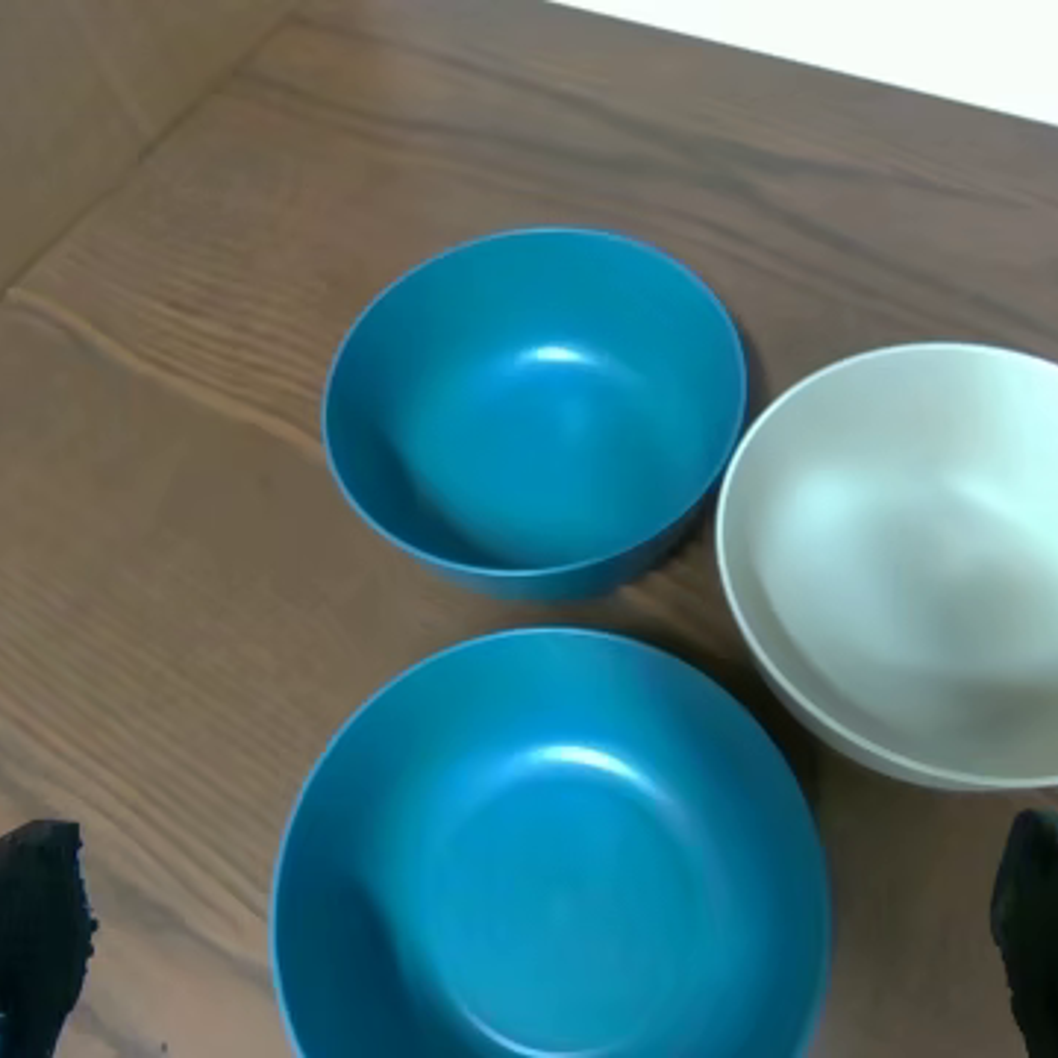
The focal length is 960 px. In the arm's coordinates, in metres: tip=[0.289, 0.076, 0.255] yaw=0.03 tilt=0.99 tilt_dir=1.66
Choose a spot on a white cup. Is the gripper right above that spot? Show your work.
White cup: pixel (980, 562)
Where the gripper would land: (591, 1020)
Error right in the image ~ 0.163 m
Error up in the image ~ 0.165 m
Image right, in the arm's axes = (cos(yaw), sin(yaw)) = (cos(0.03), sin(0.03)) = (1.000, 0.030)
Image up, in the arm's axes = (-sin(yaw), cos(yaw)) = (-0.030, 1.000)
Move = error right * image right + error up * image up = 0.163 * (1.000, 0.030) + 0.165 * (-0.030, 1.000) = (0.158, 0.170) m
Goal = tip + move = (0.289, 0.076) + (0.158, 0.170) = (0.447, 0.246) m
Length of the move = sqrt(0.158**2 + 0.170**2) = 0.232 m
Lined up (within 0.02 m)? 0.232 >= 0.02, so no
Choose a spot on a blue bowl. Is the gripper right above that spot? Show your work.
Blue bowl: pixel (551, 883)
Where the gripper would land: (591, 1020)
Error right in the image ~ -0.013 m
Error up in the image ~ 0.044 m
Image right, in the arm's axes = (cos(yaw), sin(yaw)) = (cos(0.03), sin(0.03)) = (1.000, 0.030)
Image up, in the arm's axes = (-sin(yaw), cos(yaw)) = (-0.030, 1.000)
Move = error right * image right + error up * image up = -0.013 * (1.000, 0.030) + 0.044 * (-0.030, 1.000) = (-0.014, 0.044) m
Goal = tip + move = (0.289, 0.076) + (-0.014, 0.044) = (0.275, 0.120) m
Length of the move = sqrt((-0.014)**2 + 0.044**2) = 0.046 m
Lined up (within 0.02 m)? 0.046 >= 0.02, so no
